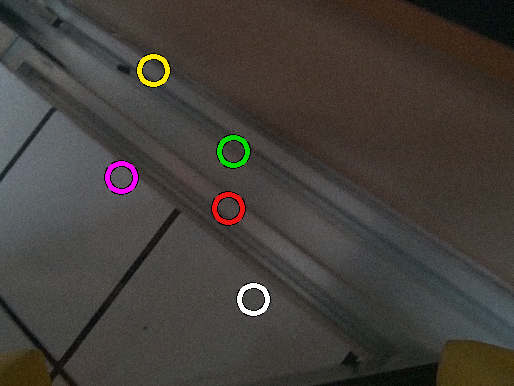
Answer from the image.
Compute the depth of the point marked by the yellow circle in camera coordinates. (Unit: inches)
9.5 inches
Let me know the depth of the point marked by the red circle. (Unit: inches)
8.4 inches
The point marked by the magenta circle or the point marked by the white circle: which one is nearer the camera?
The point marked by the white circle
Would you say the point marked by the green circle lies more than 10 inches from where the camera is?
No
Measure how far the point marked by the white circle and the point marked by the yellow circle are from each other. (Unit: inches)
5.1 inches
